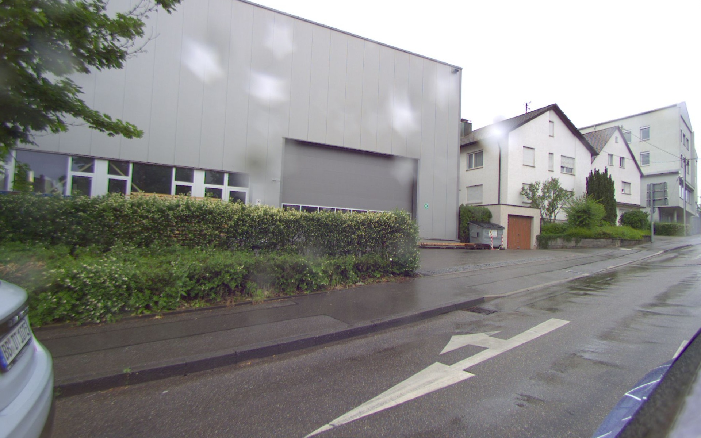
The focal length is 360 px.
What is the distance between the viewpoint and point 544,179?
2807 centimetres

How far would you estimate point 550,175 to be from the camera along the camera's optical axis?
1115 inches

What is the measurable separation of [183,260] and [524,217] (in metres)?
22.6

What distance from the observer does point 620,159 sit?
40.4 metres

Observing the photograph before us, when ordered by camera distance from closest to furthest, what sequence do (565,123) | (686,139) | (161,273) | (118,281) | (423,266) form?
(118,281) → (161,273) → (423,266) → (565,123) → (686,139)

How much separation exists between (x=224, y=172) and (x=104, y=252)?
34.4 feet

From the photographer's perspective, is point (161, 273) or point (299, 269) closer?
point (161, 273)

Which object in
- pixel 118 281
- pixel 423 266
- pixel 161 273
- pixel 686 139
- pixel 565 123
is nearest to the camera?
pixel 118 281

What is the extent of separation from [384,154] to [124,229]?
616 inches

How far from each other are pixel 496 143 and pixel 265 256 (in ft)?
83.2

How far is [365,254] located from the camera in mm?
8555

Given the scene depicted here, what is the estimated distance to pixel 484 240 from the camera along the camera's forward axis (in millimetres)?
21165

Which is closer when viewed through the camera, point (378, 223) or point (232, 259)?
point (232, 259)

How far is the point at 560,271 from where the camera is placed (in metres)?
11.1

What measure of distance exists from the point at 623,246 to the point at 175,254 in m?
23.7

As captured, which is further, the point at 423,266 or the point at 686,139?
the point at 686,139

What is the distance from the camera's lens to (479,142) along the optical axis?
29261 millimetres

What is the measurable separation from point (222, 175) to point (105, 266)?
1161cm

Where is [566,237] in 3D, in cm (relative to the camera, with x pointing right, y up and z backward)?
(1386, -138, -2282)

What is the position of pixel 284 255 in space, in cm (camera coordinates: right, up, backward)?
(-131, -84, -772)

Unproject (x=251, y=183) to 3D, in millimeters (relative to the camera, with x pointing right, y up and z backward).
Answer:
(-4427, 1394, -16939)

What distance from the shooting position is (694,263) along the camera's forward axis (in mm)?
13687

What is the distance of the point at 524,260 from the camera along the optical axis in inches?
542
